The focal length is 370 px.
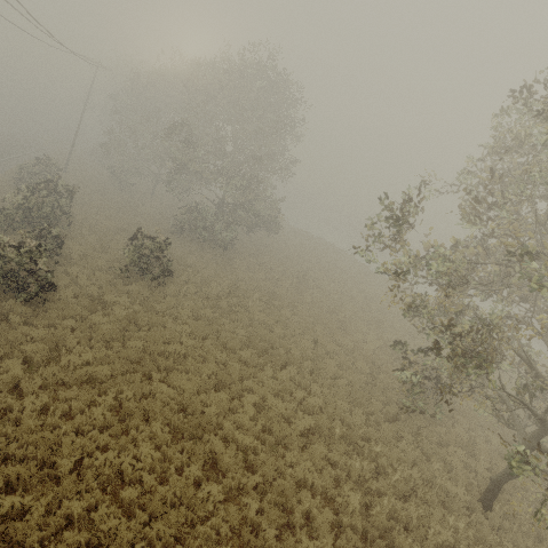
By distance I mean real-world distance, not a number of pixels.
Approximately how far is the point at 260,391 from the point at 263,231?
2841 centimetres

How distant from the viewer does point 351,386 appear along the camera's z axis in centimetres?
1657

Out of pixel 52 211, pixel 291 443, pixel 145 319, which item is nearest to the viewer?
pixel 291 443

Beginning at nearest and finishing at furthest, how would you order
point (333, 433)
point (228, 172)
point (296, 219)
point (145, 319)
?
point (333, 433), point (145, 319), point (228, 172), point (296, 219)

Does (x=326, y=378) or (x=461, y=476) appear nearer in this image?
(x=461, y=476)

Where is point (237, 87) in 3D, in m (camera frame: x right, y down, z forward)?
(-2.69, -13.62, 25.81)

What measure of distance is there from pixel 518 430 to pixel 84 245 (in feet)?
69.7

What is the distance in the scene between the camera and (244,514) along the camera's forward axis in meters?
9.02

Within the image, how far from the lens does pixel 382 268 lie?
414 inches

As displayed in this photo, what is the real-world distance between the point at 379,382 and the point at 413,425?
102 inches

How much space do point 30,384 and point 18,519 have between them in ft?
14.9

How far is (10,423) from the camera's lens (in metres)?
8.49

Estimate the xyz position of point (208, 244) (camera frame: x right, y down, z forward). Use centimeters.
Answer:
(-502, -232, 2750)

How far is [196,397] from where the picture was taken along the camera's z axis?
11.6 meters

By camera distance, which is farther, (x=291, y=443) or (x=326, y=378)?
(x=326, y=378)

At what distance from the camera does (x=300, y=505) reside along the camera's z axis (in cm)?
982

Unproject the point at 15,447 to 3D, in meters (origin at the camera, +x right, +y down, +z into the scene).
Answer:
(-6.02, 4.03, 8.29)

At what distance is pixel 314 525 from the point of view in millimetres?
9556

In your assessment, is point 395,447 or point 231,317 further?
point 231,317

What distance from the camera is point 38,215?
62.3 ft

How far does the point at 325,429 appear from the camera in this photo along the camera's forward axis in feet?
41.6

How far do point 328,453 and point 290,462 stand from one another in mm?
1372
